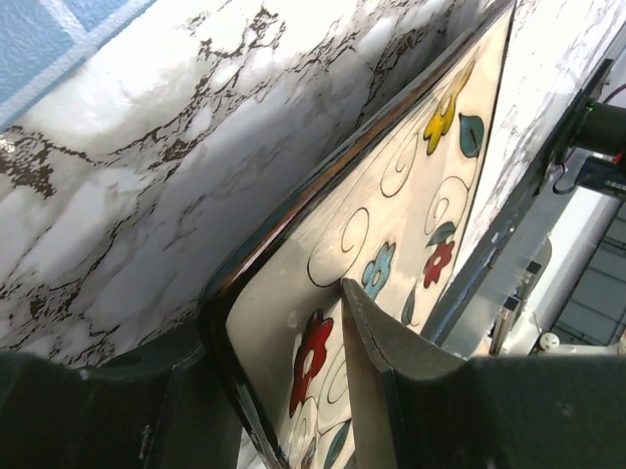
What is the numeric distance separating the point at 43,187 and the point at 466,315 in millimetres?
572

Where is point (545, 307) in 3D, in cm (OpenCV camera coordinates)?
(133.8, 41.9, 223.3)

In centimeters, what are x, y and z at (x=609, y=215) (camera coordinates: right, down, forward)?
(181.5, -11.4, 236.8)

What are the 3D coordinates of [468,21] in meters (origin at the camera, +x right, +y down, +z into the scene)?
(0.077, -0.106, 0.193)

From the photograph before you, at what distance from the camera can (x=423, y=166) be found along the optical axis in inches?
6.84

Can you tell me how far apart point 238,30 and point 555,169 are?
0.625m

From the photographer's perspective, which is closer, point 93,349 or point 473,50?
point 93,349

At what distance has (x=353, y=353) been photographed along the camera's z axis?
0.101 metres

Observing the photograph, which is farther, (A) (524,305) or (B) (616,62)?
(A) (524,305)

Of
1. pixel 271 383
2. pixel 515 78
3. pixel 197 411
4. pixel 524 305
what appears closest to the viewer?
pixel 197 411

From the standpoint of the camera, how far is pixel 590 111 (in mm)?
514

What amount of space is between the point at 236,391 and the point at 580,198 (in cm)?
292.5

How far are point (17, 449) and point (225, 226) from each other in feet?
0.313

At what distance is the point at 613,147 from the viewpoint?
508 millimetres

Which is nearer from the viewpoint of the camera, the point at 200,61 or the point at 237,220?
the point at 200,61

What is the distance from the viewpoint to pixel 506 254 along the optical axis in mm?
598

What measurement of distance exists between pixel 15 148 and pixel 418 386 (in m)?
0.084

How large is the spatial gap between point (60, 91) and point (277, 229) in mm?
53

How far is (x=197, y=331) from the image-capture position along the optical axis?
0.301 ft

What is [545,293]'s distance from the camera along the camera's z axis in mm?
2267

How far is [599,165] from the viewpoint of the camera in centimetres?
73.9

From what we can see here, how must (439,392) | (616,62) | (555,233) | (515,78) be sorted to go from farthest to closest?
1. (555,233)
2. (616,62)
3. (515,78)
4. (439,392)

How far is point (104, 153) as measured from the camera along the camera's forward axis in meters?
0.089
